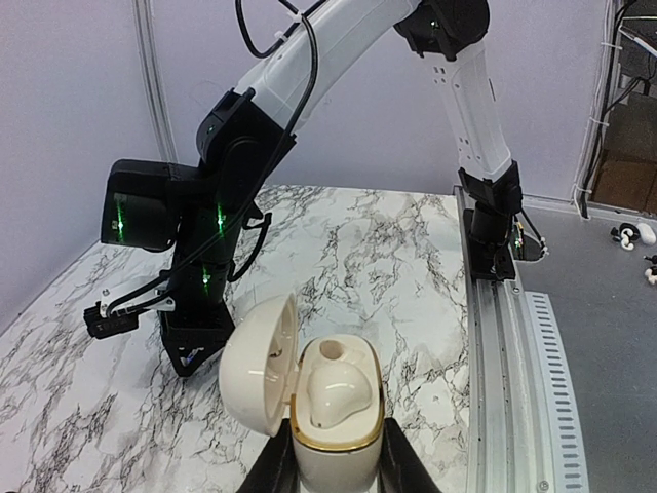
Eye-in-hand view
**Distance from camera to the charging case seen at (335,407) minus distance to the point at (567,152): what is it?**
about -20.6 in

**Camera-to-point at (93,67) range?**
about 21.6 in

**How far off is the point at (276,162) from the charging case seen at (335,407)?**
about 8.8 in

